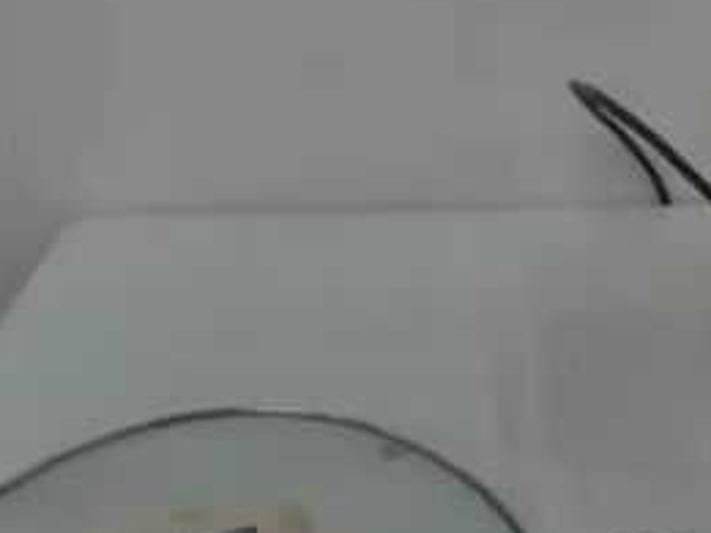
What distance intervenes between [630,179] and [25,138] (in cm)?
43.9

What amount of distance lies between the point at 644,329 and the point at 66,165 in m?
0.418

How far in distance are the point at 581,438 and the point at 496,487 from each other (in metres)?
0.060

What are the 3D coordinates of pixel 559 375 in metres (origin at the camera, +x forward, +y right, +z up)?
(0.502, 0.115, -0.062)

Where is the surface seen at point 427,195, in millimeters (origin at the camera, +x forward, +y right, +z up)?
(677, 55, 52)

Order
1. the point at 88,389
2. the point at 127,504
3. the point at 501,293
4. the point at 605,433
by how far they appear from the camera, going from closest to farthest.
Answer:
the point at 127,504 < the point at 605,433 < the point at 88,389 < the point at 501,293

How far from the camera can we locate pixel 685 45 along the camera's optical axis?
2.040ft

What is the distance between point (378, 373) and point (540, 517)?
0.440 feet

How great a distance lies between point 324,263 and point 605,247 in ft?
0.646

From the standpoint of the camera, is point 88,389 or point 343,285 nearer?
point 88,389

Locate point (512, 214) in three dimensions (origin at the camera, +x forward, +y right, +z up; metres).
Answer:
(0.670, 0.117, 0.038)

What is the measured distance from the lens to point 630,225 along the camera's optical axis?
65.4 centimetres

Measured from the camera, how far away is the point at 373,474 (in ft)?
1.404

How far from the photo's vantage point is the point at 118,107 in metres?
0.645

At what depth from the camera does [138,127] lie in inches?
25.65

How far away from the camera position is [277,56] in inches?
24.68

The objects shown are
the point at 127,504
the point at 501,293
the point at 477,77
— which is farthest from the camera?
the point at 477,77

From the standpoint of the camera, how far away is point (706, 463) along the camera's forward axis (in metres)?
0.435

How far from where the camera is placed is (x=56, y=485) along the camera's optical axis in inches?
16.74

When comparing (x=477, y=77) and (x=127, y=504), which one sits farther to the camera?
(x=477, y=77)

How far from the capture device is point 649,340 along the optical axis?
52.9cm

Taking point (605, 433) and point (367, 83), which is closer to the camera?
point (605, 433)

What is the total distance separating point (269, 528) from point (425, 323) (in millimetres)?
244
